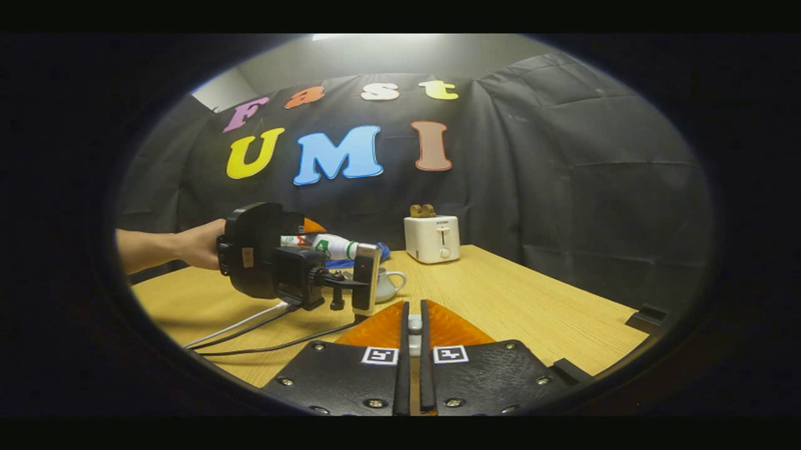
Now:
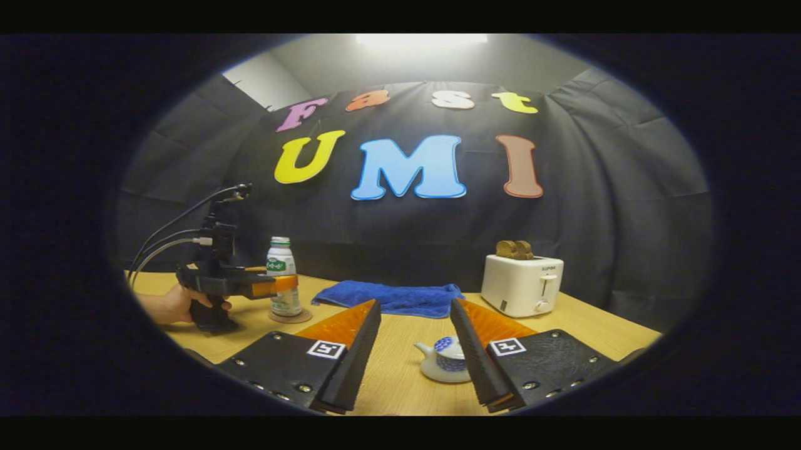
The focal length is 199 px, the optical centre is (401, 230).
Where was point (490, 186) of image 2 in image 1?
[405, 164]
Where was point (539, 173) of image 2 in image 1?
[449, 150]
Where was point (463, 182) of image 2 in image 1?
[380, 163]
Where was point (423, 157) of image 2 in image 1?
[349, 146]
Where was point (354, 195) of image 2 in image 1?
[296, 181]
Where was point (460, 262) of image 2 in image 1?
[384, 226]
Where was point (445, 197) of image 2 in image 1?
[367, 176]
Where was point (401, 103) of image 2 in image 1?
[334, 98]
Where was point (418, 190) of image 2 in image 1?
[345, 172]
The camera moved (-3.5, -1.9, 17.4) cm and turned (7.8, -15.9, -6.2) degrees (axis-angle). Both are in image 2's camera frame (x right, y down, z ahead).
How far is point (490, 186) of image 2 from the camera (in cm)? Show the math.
In image 1: (405, 164)
Lens distortion: too large to triangulate
Depth by eye: about 57.3 cm
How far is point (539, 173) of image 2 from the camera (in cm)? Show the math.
In image 1: (449, 150)
Lens distortion: too large to triangulate
Depth by eye: about 55.6 cm
